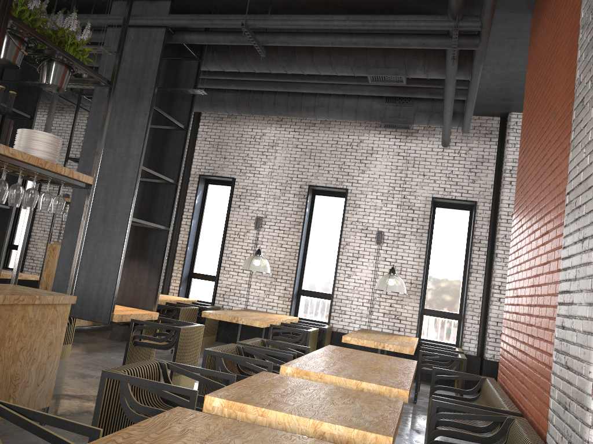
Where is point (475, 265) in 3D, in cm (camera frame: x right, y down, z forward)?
(324, 97, 927)

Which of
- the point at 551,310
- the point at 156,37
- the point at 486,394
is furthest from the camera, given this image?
the point at 156,37

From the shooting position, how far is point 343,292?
32.1 ft

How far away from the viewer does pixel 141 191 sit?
7082 millimetres

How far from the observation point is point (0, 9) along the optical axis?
3.29m

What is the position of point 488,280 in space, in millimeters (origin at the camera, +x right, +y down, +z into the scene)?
(3418, 1223, 9142)

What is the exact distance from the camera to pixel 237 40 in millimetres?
6285

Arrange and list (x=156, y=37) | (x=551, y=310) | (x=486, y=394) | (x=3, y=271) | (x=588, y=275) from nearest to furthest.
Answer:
1. (x=588, y=275)
2. (x=551, y=310)
3. (x=486, y=394)
4. (x=156, y=37)
5. (x=3, y=271)

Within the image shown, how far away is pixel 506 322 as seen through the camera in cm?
543

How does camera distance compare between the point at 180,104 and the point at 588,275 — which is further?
the point at 180,104

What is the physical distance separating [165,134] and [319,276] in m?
4.55

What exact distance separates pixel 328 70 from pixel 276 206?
400 centimetres

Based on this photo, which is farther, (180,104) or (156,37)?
(180,104)

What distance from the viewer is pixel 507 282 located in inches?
224

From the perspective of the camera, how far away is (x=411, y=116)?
8424mm

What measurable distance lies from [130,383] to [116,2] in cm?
518

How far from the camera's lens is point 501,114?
31.0 feet

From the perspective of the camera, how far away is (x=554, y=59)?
172 inches

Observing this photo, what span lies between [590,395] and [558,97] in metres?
2.49

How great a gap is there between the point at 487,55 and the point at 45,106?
33.2ft

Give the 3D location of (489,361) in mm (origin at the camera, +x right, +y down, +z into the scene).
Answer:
(3256, 2525, 8655)

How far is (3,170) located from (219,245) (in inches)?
280
